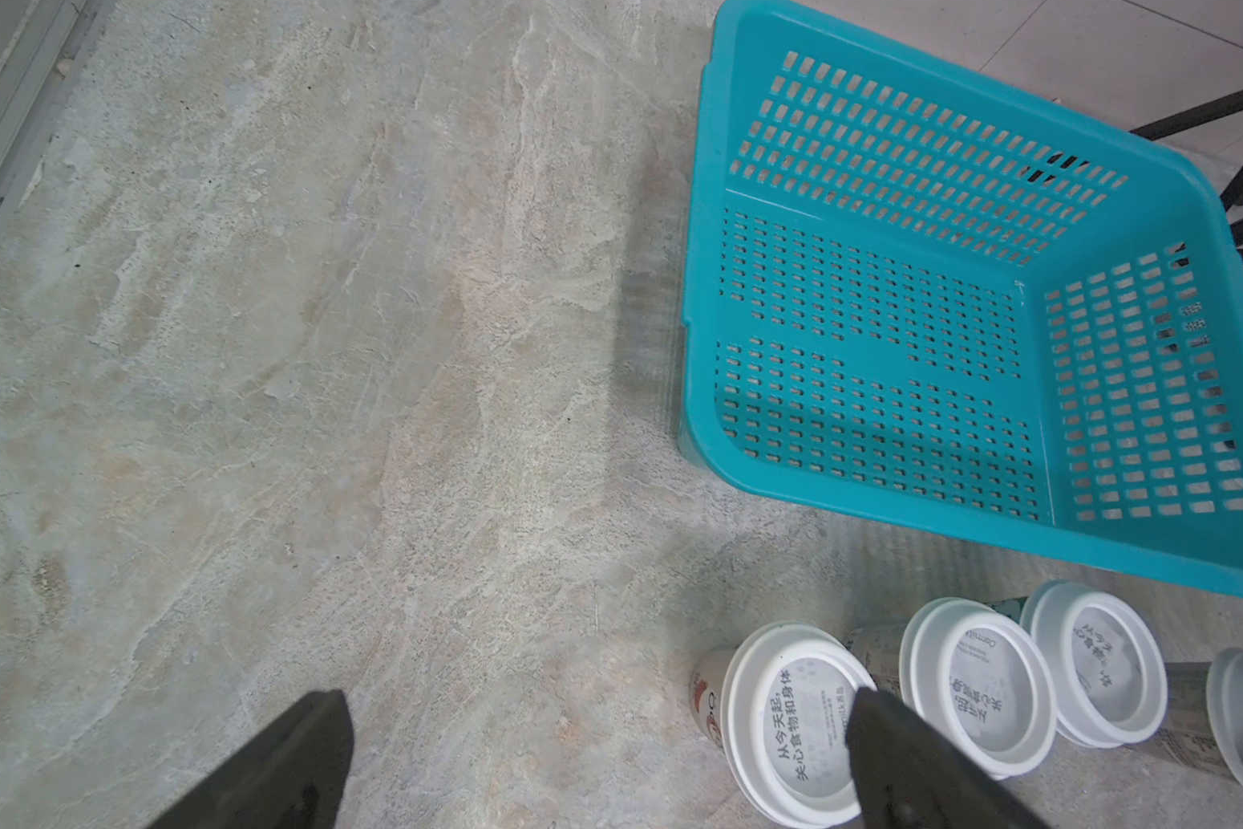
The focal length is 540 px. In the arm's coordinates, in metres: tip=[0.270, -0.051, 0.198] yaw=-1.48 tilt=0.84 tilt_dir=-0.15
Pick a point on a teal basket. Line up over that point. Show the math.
Teal basket: pixel (695, 297)
Where the gripper would land: (509, 642)
Error right in the image ≈ 0.062 m
Error up in the image ≈ 0.130 m
Image right, in the arm's axes = (cos(yaw), sin(yaw)) = (cos(-1.48), sin(-1.48)) = (0.091, -0.996)
Image up, in the arm's axes = (-sin(yaw), cos(yaw)) = (0.996, 0.091)
Move = error right × image right + error up × image up = 0.062 × (0.091, -0.996) + 0.130 × (0.996, 0.091) = (0.135, -0.050) m
Goal = tip + move = (0.270, -0.051) + (0.135, -0.050) = (0.405, -0.101) m
Length of the move = √(0.135² + (-0.050)²) = 0.144 m
Lined up already (within 0.02 m)? 0.144 ≥ 0.02, so no
